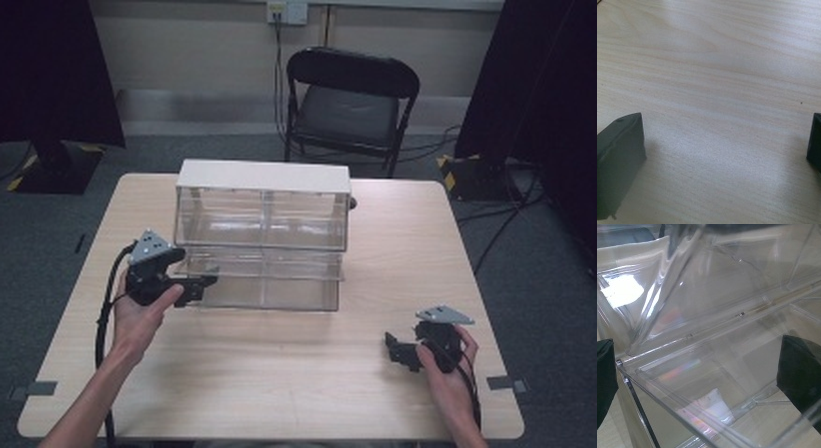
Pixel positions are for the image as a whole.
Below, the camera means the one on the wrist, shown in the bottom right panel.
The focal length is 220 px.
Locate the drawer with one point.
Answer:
(704, 382)

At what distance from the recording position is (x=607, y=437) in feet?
0.615

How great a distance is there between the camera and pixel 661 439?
7.76 inches

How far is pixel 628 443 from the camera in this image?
18.8 centimetres

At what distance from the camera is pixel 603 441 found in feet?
0.605

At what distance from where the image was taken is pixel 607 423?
7.73 inches
